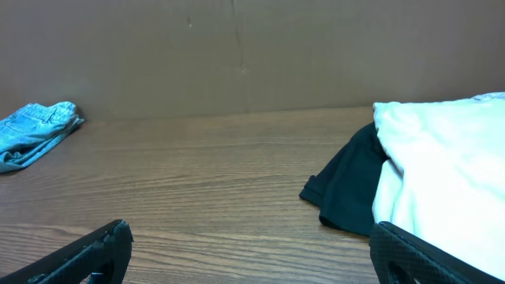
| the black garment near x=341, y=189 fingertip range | 0.269 m |
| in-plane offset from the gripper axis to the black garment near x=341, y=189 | right: 0.118 m, down: 0.126 m |
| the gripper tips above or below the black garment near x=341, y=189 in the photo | below |
